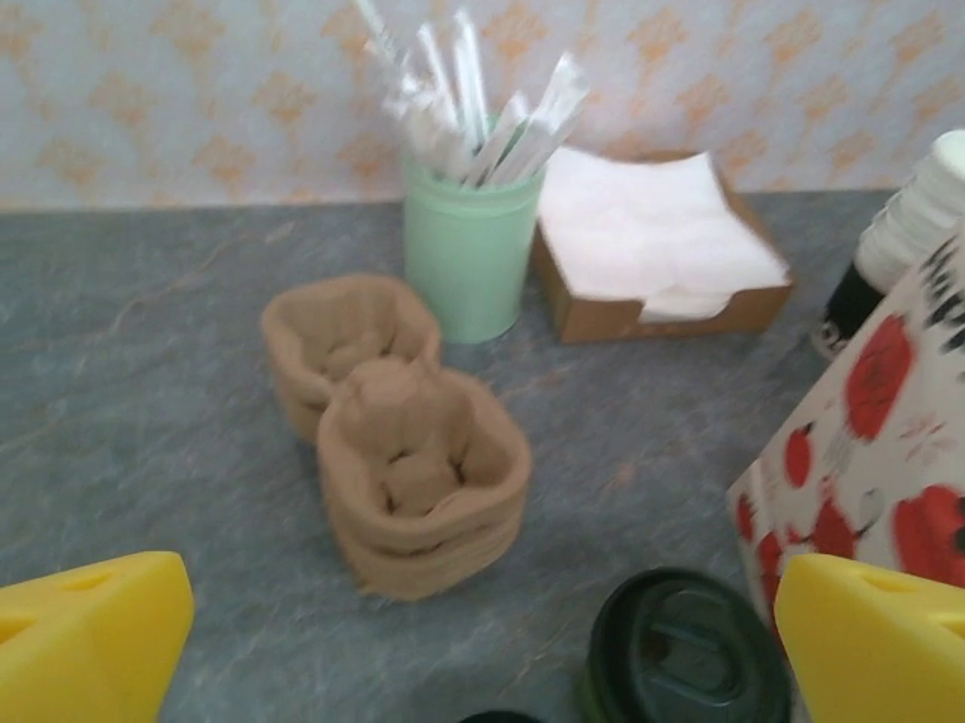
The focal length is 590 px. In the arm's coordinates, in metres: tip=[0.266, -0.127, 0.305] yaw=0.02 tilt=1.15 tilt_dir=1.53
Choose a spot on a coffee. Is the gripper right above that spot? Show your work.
Coffee: at (686, 658)
Spot straight below the gripper: below the image
Gap right in the image ≈ 0.109 m
Gap up in the image ≈ 0.031 m
Image right, in the arm's axes = (cos(yaw), sin(yaw)) = (cos(0.02), sin(0.02)) = (1.000, 0.020)
Image up, in the arm's axes = (-sin(yaw), cos(yaw)) = (-0.020, 1.000)
Move = gap right * image right + gap up * image up = 0.109 * (1.000, 0.020) + 0.031 * (-0.020, 1.000) = (0.108, 0.033) m
Target = tip + move = (0.266, -0.127) + (0.108, 0.033) = (0.374, -0.094) m
Distance to move = sqrt(0.108^2 + 0.033^2) = 0.113 m
Lined up (within 0.02 m)? 0.113 >= 0.02, so no
